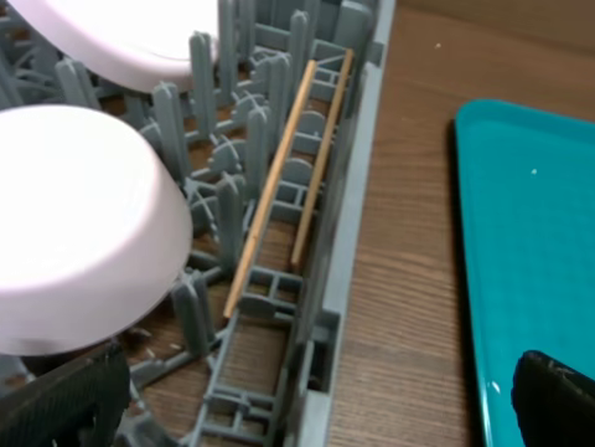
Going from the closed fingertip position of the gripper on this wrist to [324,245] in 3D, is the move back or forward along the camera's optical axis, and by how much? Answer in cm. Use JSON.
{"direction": "forward", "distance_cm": 10.5}

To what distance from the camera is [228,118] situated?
343 mm

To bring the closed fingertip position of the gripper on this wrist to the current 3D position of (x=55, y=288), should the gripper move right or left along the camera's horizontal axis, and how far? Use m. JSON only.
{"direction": "left", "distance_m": 0.096}

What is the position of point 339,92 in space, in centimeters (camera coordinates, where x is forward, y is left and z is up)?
(34.5, -3.6, 11.3)

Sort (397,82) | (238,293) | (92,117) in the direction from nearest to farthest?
(92,117) → (238,293) → (397,82)

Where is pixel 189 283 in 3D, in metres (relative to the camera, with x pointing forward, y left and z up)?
(0.156, 0.041, -0.023)

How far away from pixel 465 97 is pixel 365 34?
0.13 meters

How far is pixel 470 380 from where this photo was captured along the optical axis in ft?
0.80

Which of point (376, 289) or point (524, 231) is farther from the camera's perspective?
point (524, 231)

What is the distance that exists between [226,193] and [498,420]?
0.20m

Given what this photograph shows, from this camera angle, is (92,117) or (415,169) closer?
(92,117)

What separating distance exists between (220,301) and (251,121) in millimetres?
108

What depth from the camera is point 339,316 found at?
149 mm

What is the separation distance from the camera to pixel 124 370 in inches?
3.81

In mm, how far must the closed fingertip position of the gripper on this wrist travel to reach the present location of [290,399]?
95

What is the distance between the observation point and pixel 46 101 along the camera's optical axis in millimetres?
301

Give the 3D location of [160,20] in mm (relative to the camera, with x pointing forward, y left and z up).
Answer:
(257, 85, 127)

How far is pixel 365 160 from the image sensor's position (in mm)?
196

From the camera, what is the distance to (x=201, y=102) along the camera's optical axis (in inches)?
11.29

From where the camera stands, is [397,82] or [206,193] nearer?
[206,193]

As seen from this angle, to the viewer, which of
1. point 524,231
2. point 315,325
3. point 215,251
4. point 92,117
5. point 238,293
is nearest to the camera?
point 315,325

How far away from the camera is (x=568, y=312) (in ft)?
0.90

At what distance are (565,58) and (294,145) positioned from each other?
1.341 feet

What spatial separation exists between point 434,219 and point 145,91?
0.23 metres

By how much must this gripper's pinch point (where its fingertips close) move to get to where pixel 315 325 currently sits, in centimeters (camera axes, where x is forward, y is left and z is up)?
(6.2, -0.2, -0.6)

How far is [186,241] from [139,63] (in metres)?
0.12

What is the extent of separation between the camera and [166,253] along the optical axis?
191 millimetres
